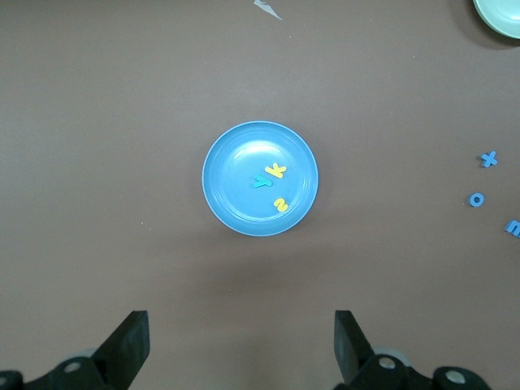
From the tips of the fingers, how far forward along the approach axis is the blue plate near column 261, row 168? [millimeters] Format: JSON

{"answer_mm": 395}

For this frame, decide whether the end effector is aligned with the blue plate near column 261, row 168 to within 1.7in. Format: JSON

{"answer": false}

